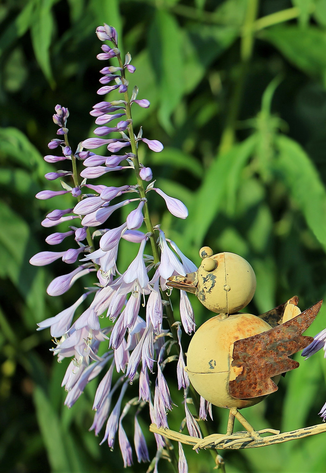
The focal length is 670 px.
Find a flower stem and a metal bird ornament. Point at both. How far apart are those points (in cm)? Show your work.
Flower stem: pixel (136, 171), depth ≈ 62.1 cm
Metal bird ornament: pixel (239, 336), depth ≈ 59.4 cm
Difference in the image plane ≈ 17.6 cm
Depth difference = 62.1 - 59.4 = 2.7 cm
Distance = sqrt(difference in the image plane^2 + depth difference^2) = sqrt(17.6^2 + 2.7^2) = 17.8 cm
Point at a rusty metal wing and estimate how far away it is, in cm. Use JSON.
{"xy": [268, 355], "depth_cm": 58.4}
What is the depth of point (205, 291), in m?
0.603
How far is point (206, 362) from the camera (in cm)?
59.7
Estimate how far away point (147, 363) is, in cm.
61.4
